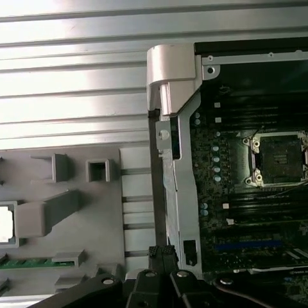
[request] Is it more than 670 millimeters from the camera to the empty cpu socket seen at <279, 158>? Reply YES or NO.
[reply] NO.
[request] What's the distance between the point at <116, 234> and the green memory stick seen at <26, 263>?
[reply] I'd say 12.8 centimeters.
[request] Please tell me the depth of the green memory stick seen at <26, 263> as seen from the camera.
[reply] It's 33.9 centimeters away.
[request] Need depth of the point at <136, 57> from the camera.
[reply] Depth: 37.8 centimeters.
